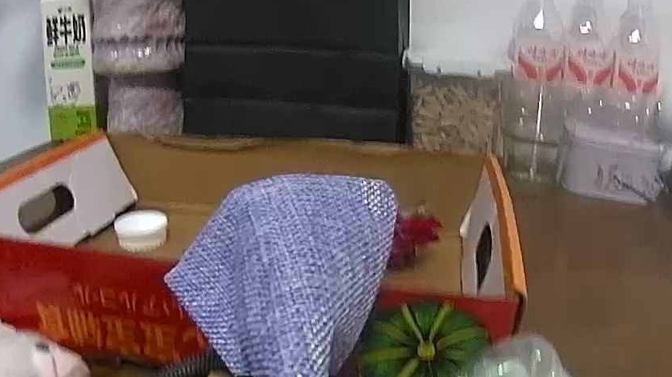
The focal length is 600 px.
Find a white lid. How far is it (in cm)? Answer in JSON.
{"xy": [139, 230], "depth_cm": 43.8}
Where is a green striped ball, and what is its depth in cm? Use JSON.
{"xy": [418, 348], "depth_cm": 24.7}
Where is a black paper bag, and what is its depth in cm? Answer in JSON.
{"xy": [295, 8], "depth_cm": 61.8}
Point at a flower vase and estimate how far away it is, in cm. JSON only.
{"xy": [135, 40], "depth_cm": 67.2}
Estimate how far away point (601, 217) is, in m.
0.51
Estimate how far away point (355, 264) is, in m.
0.15
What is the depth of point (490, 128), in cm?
61.1
